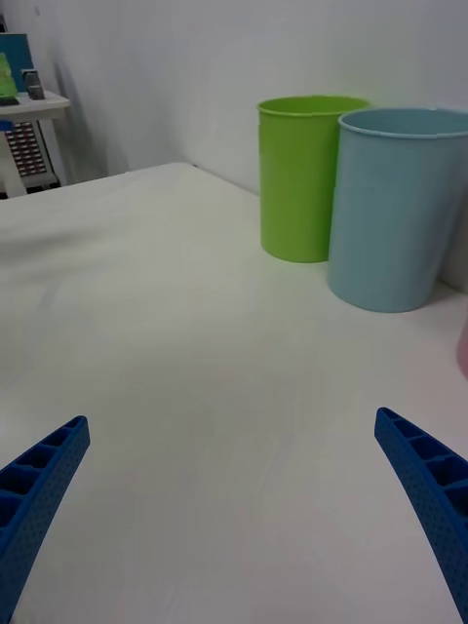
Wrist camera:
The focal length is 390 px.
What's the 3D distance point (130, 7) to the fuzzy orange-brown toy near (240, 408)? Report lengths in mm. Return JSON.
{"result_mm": null}
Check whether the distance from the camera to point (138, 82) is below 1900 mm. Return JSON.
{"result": true}
